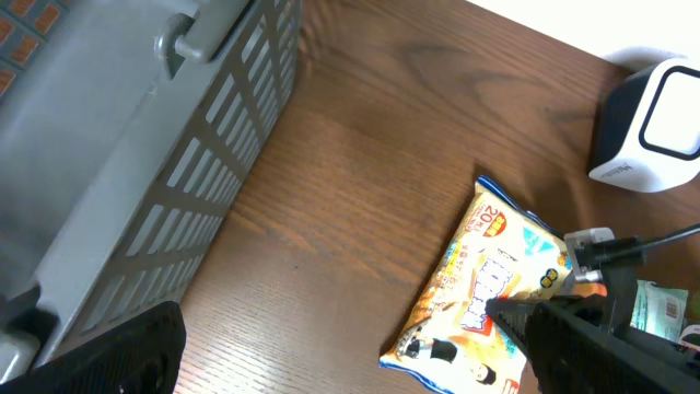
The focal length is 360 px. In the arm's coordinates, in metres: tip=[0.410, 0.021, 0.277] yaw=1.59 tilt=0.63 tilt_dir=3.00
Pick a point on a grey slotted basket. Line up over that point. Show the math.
Grey slotted basket: at (142, 278)
Where the gripper would land: (319, 273)
Gap right in the image ≈ -0.102 m
Gap up in the image ≈ 0.005 m
Image right, in the arm's axes = (cos(yaw), sin(yaw)) = (cos(1.59), sin(1.59)) = (-0.019, 1.000)
Image up, in the arm's axes = (-sin(yaw), cos(yaw)) = (-1.000, -0.019)
Move = gap right · image right + gap up · image up = -0.102 · (-0.019, 1.000) + 0.005 · (-1.000, -0.019) = (-0.003, -0.102) m
New position = tip + move = (0.410, 0.021) + (-0.003, -0.102) = (0.407, -0.081) m
Distance to move = √((-0.003)² + (-0.102)²) = 0.102 m
Already lined up (within 0.02 m)? 0.102 ≥ 0.02, so no
